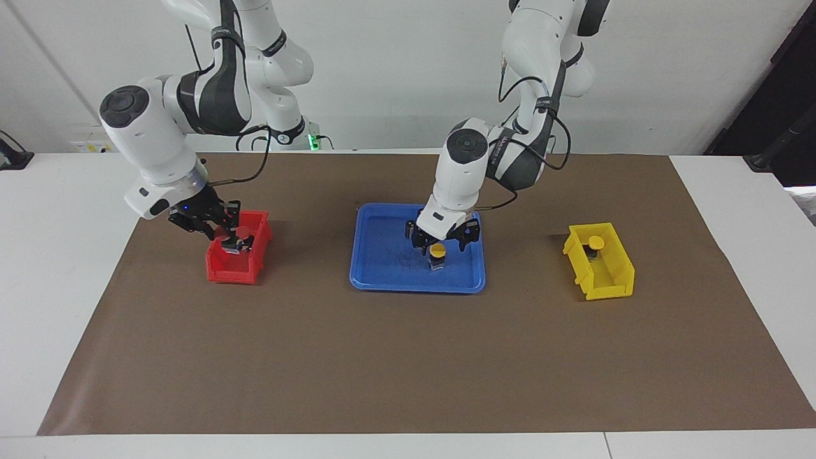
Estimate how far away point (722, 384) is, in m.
0.85
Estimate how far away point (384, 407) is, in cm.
81.1
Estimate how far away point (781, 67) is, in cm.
170.4
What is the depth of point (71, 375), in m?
0.83
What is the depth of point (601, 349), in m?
0.89
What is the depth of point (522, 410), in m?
0.81
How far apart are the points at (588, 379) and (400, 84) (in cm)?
139.7
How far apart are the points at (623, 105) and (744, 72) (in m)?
0.51
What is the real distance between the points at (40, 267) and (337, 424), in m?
0.86
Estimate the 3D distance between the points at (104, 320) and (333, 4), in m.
1.26
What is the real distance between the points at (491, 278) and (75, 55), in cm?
185.1
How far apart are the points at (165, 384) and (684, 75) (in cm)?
223.2
